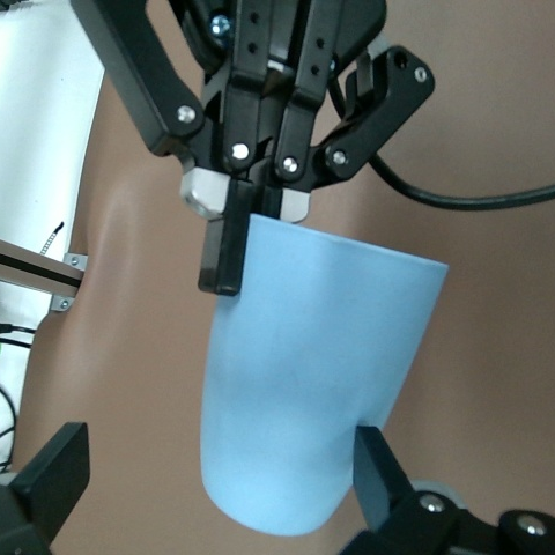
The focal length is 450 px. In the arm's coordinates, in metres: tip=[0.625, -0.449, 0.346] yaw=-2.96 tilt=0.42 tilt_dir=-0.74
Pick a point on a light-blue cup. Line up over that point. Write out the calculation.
Light-blue cup: pixel (313, 346)
Going straight down, the gripper lands at: (221, 451)
Offset right in the picture ≈ 0.039 m
Offset up in the picture ≈ 0.035 m
Picture right, in the arm's axes = (cos(yaw), sin(yaw)) = (cos(-2.96), sin(-2.96)) = (-0.984, -0.181)
Picture up, in the arm's axes = (-sin(yaw), cos(yaw)) = (0.181, -0.984)
Move = offset right × picture right + offset up × picture up = 0.039 × (-0.984, -0.181) + 0.035 × (0.181, -0.984) = (-0.032, -0.041) m
Goal = tip + move = (0.625, -0.449) + (-0.032, -0.041) = (0.593, -0.490) m
Distance to move = √((-0.032)² + (-0.041)²) = 0.052 m
Lined up to begin with (within 0.02 m)? 0.052 ≥ 0.02, so no
